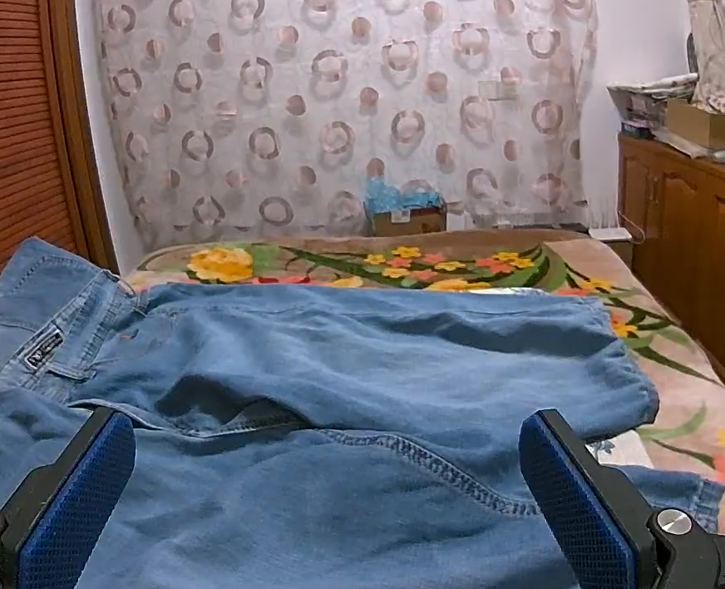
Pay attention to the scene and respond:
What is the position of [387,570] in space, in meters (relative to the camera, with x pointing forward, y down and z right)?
(0.232, 0.139, 0.015)

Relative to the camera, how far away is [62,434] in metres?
0.32

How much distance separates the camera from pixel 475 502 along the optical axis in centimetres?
25.9

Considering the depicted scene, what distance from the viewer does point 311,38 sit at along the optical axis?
6.984 ft

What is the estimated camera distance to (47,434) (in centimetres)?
31.7

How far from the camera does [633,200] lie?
2.12 m

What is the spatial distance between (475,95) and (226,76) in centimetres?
117.0

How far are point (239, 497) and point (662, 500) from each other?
245mm

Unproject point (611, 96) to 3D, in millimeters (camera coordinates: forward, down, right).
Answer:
(2137, -928, 1216)

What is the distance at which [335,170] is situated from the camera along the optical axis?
2.36m

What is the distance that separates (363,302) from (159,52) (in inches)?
87.80

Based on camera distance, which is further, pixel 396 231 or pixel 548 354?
pixel 396 231

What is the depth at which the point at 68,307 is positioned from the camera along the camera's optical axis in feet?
1.70

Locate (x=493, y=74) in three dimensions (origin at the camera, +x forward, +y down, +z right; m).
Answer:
(2.139, -0.991, 0.611)

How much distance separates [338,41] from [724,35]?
1.77 metres

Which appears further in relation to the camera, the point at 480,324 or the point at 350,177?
the point at 350,177

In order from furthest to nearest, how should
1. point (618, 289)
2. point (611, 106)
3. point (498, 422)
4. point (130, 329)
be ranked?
point (611, 106) > point (618, 289) > point (130, 329) > point (498, 422)

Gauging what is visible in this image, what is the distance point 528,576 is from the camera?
0.21 metres

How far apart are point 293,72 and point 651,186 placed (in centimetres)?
168.2

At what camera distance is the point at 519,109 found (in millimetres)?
2191

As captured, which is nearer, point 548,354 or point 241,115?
point 548,354

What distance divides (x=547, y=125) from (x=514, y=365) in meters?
2.12

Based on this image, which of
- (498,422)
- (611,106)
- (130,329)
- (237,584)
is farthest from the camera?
(611,106)
